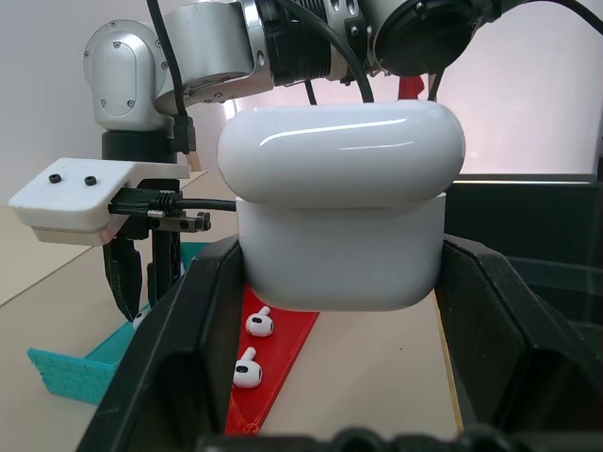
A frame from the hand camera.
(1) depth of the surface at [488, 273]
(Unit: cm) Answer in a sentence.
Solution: The distance between the lens and the surface at [488, 273] is 7.0 centimeters.
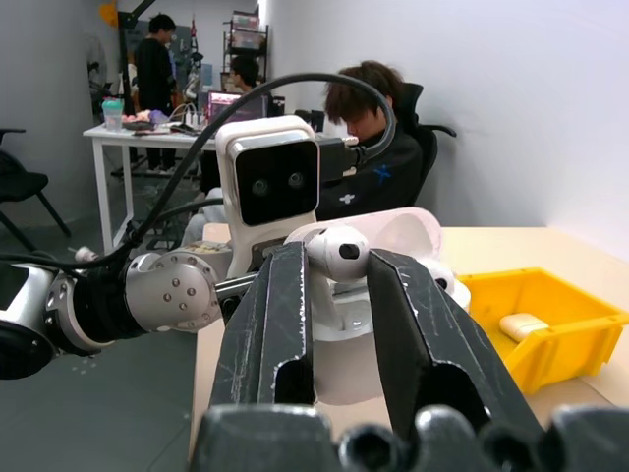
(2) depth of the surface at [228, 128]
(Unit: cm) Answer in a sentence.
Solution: The distance between the lens and the surface at [228, 128] is 18.3 centimeters.
